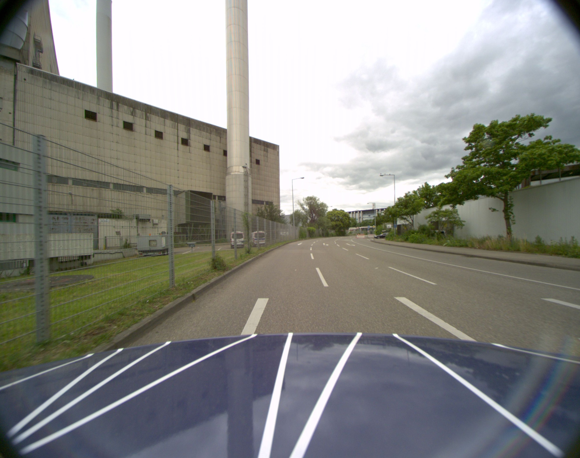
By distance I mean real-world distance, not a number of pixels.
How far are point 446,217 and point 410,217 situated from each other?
1401cm

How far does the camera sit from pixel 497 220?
58.2ft

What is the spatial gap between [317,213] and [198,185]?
37586 millimetres

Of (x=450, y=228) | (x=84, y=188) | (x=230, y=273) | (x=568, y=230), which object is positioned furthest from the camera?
(x=84, y=188)

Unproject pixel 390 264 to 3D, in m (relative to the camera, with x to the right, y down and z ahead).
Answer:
(5.03, 1.70, 10.35)

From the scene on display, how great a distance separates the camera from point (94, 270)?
558 inches

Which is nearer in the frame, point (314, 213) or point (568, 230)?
point (568, 230)

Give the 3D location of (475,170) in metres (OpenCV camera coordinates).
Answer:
(12.83, -4.22, 14.16)

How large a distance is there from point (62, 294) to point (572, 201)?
998 inches

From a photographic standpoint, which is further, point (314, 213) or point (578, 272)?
point (314, 213)

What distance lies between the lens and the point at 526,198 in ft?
50.0

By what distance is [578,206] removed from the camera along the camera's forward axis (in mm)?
12208

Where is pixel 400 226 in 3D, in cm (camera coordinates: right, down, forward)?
(1854, -80, 3460)

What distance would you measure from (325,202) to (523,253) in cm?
5978

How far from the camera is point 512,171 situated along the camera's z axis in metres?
14.1

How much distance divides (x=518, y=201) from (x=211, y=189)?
5109 centimetres

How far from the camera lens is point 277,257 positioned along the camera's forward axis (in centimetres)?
1324

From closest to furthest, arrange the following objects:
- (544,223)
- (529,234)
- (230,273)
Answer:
(230,273)
(544,223)
(529,234)

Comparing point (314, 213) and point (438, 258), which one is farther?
point (314, 213)

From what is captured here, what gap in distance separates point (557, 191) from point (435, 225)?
11.2 meters

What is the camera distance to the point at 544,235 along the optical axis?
555 inches

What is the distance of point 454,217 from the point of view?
22096mm

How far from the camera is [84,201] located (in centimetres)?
3468
